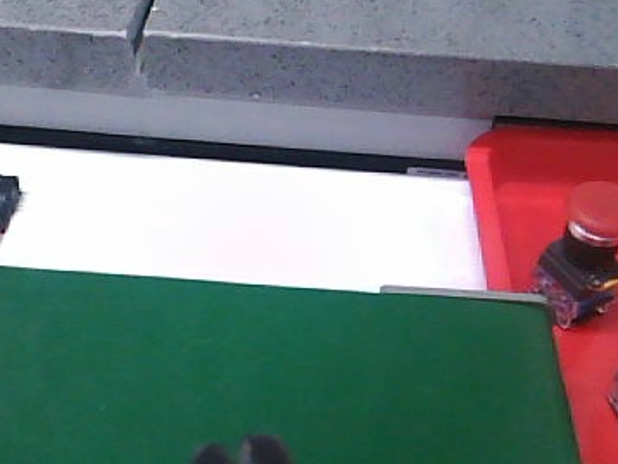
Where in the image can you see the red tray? (x=510, y=176)
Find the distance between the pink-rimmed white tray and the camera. not in this picture
